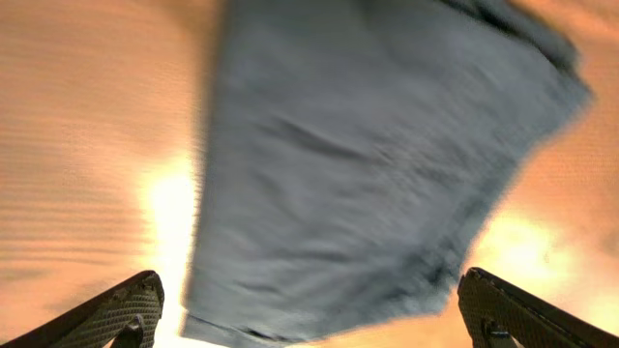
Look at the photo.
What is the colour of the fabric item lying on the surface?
Dark grey

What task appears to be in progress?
Handling or folding a piece of fabric

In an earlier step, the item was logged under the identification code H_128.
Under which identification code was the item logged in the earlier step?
The item was logged under the identification code H_128.

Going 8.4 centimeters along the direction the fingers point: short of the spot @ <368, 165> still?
yes

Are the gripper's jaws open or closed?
Open

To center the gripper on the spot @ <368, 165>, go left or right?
My answer: right.

